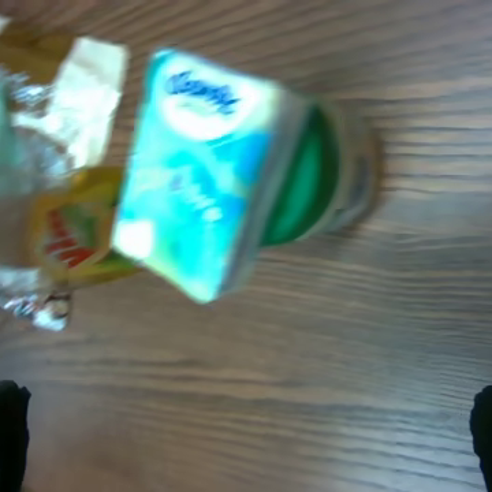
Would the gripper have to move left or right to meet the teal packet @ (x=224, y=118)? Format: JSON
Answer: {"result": "left"}
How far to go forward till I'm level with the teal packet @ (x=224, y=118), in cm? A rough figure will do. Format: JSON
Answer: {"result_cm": 7}
